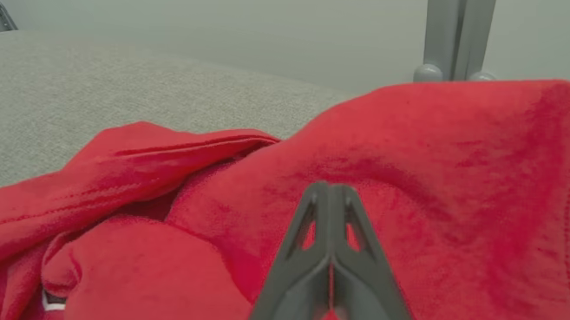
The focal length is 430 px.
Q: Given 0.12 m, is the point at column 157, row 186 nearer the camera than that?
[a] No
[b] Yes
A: a
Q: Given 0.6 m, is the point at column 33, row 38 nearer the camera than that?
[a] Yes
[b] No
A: a
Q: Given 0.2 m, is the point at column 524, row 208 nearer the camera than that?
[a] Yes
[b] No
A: a
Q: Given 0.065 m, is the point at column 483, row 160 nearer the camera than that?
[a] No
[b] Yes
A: a
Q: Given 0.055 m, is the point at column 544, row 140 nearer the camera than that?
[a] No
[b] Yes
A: a
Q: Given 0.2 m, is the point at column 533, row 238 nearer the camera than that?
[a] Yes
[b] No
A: a
